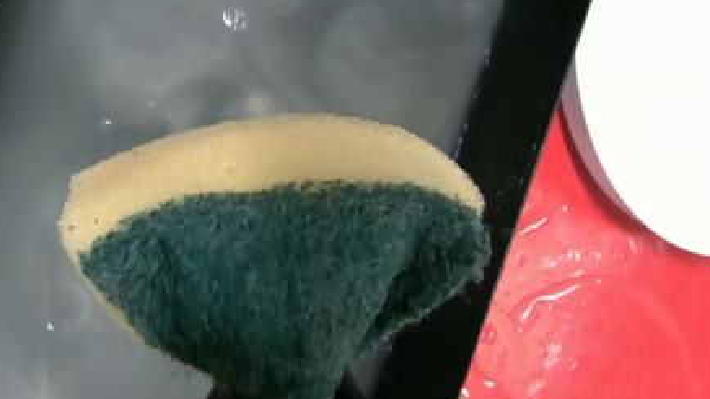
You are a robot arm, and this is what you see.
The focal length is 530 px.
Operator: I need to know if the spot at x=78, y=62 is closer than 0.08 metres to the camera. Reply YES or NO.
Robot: NO
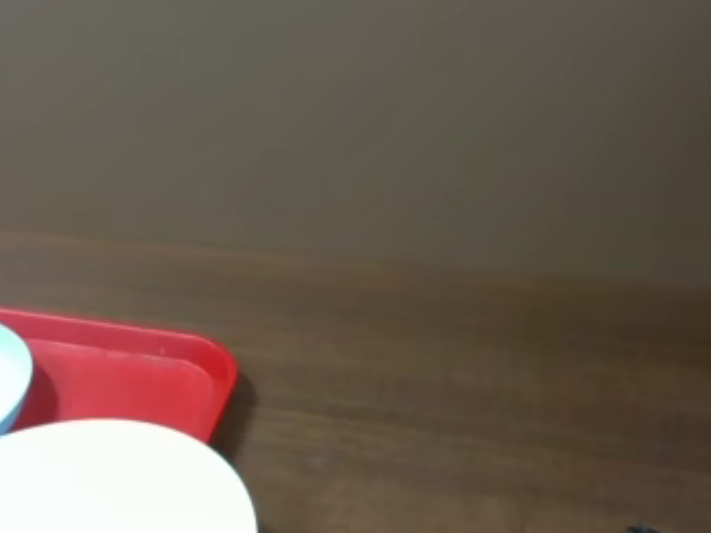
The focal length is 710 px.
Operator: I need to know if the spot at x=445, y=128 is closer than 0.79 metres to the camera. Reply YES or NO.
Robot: YES
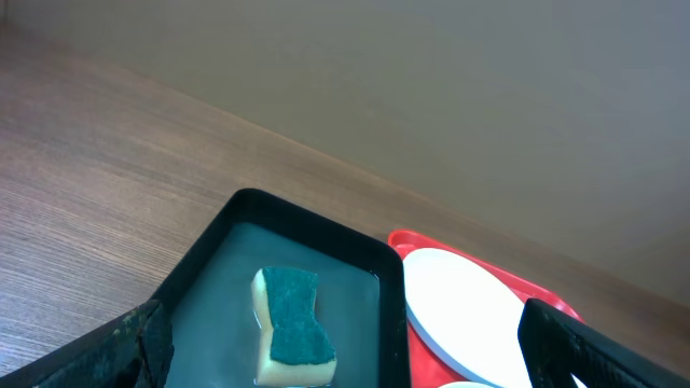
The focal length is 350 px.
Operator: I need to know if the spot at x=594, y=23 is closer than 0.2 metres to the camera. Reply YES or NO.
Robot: NO
